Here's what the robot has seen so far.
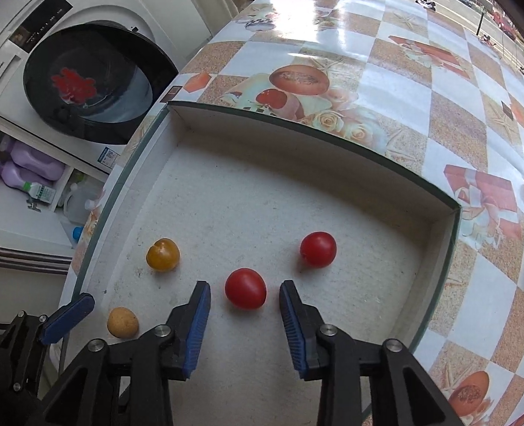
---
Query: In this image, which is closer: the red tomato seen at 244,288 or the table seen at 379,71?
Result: red tomato
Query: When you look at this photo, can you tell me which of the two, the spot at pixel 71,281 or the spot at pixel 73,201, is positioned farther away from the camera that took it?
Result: spot at pixel 73,201
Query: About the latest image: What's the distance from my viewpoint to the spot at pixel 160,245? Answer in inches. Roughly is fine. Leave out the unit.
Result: 5
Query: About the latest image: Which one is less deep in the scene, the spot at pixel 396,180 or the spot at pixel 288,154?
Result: spot at pixel 396,180
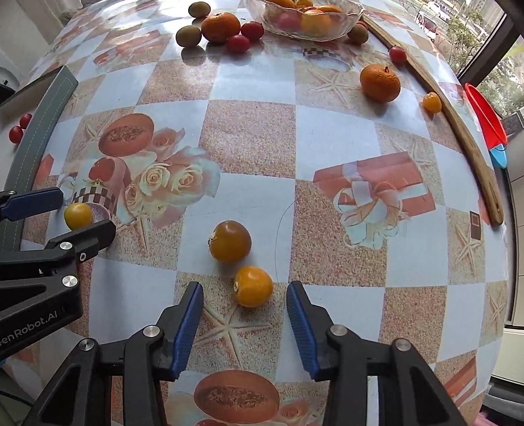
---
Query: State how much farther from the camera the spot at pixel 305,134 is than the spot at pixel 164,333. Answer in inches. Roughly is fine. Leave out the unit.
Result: 3
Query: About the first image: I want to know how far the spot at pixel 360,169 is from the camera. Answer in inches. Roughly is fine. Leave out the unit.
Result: 5
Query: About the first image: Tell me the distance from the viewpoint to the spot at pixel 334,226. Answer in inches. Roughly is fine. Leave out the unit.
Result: 5
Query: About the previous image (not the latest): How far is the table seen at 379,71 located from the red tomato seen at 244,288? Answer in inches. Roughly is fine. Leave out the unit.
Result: 8
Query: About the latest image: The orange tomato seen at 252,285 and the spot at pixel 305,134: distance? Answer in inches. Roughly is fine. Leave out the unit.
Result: 4
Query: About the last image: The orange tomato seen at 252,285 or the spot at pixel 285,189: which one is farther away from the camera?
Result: spot at pixel 285,189
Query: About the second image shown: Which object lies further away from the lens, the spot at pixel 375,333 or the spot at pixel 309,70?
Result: spot at pixel 309,70
